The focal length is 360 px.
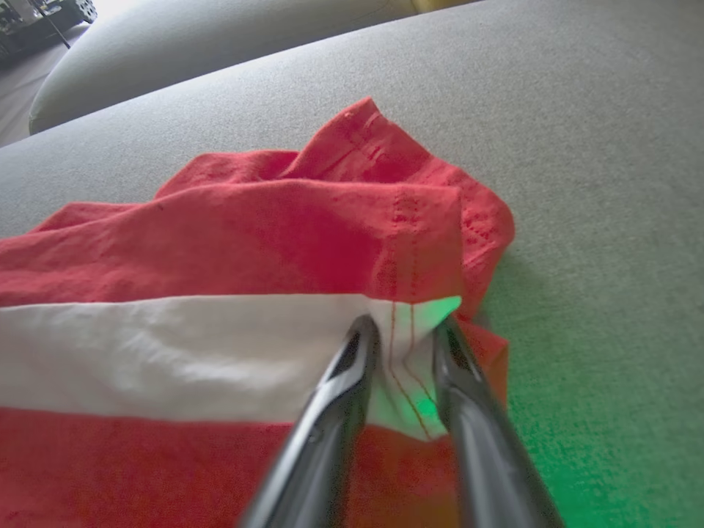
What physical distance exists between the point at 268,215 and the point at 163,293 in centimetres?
4.1

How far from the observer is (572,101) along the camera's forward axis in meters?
0.171

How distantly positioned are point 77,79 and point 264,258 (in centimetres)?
58.3

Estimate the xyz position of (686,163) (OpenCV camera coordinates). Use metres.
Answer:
(0.136, -0.042, 0.132)

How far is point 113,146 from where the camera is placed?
0.266 metres

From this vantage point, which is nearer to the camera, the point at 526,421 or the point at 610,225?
the point at 526,421

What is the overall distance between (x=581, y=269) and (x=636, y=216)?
0.108 feet

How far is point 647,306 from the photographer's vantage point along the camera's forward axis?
0.342 ft

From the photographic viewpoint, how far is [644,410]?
0.293ft

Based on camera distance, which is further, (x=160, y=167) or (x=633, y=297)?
(x=160, y=167)

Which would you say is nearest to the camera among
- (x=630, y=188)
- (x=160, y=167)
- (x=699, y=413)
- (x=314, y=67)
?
(x=699, y=413)

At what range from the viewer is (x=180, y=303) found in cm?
11.4

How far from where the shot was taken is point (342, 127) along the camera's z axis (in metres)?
0.158

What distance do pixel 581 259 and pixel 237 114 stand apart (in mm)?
215

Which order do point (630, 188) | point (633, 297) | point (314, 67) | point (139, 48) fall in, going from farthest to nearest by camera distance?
point (139, 48) → point (314, 67) → point (630, 188) → point (633, 297)

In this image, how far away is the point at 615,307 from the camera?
0.107 m

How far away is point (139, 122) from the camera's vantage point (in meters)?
0.280

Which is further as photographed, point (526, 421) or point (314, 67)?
point (314, 67)

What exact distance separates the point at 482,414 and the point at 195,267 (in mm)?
96

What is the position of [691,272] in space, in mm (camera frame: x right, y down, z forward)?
(114, 2, 107)

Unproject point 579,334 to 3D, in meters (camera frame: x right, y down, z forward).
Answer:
(0.072, 0.022, 0.106)

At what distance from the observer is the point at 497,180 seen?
15.1cm
